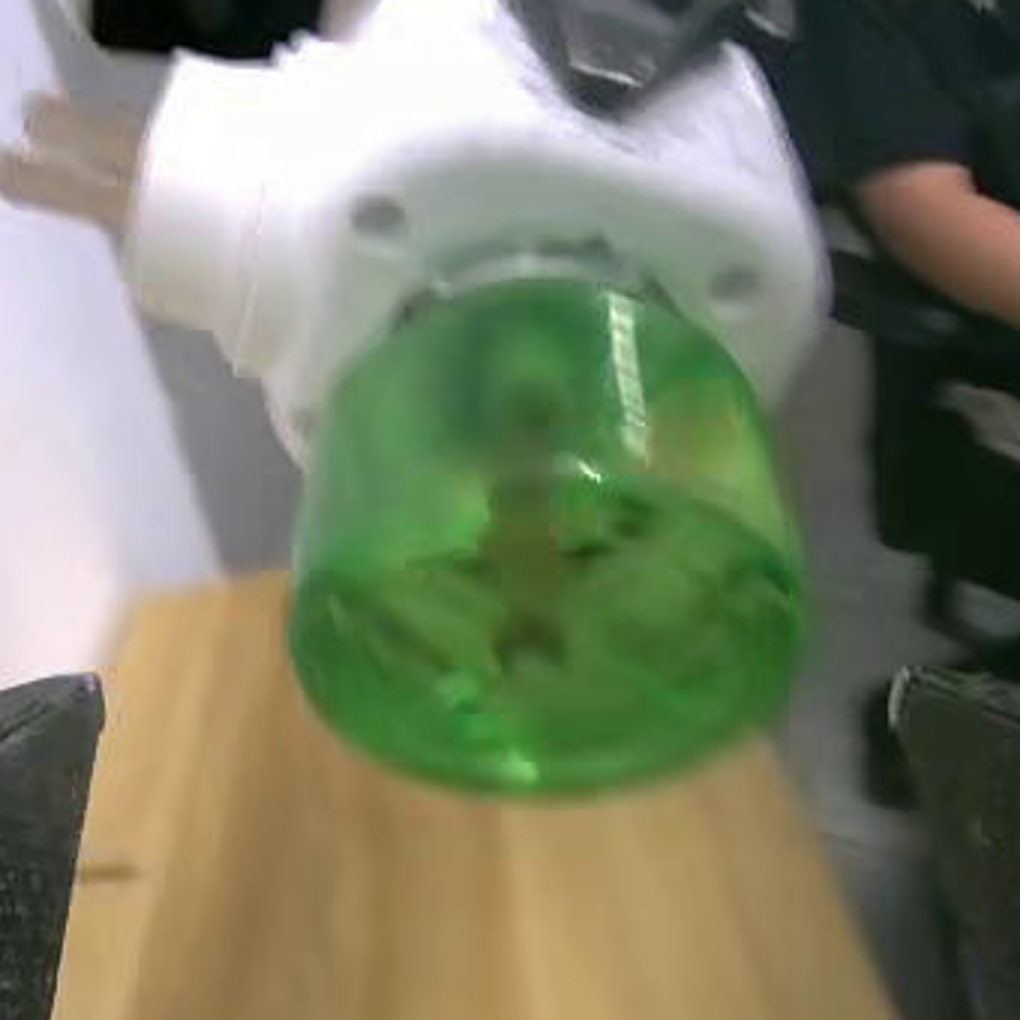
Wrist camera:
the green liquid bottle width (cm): 4.5
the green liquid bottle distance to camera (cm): 10.7
